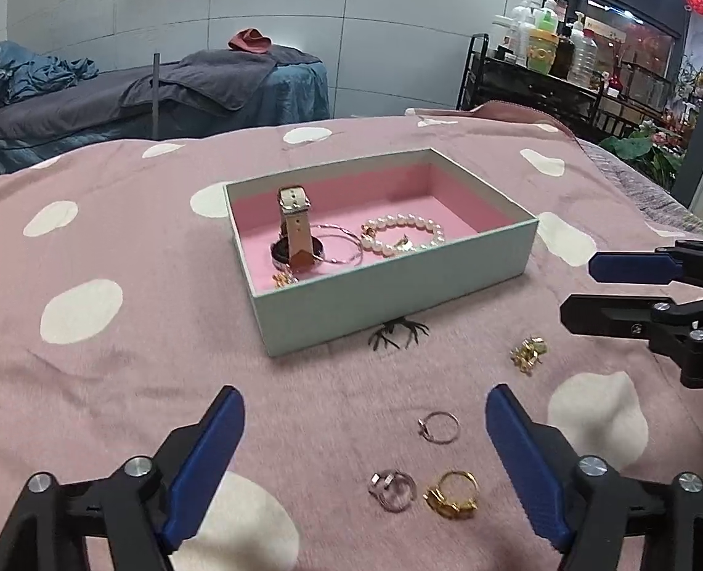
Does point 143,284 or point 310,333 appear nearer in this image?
point 310,333

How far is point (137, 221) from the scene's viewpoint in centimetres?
31.1

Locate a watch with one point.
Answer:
(295, 222)

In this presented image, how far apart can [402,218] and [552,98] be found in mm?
815

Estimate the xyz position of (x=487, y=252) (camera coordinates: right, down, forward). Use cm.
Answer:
(8.8, -2.1, 23.5)

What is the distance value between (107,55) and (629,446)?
2.226m

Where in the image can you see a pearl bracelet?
(405, 236)

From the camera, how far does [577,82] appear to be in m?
0.793

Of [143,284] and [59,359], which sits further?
[143,284]

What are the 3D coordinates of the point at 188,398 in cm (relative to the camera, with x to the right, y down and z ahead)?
(-8.6, 5.9, 17.9)

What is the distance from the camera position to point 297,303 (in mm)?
198

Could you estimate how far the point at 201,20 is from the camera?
4.077ft

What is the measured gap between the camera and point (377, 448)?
168mm

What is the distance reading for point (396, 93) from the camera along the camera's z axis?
1.345m

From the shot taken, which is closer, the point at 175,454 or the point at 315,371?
the point at 175,454

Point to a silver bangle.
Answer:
(342, 252)

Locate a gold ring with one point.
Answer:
(451,494)

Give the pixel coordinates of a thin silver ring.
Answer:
(439, 426)

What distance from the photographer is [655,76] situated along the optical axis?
299.2 cm

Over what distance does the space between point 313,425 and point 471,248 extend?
140 millimetres

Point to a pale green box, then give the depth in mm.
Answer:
[402, 289], 224 mm

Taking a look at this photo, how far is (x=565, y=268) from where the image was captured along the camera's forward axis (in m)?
0.274

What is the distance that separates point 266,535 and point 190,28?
180.6 centimetres
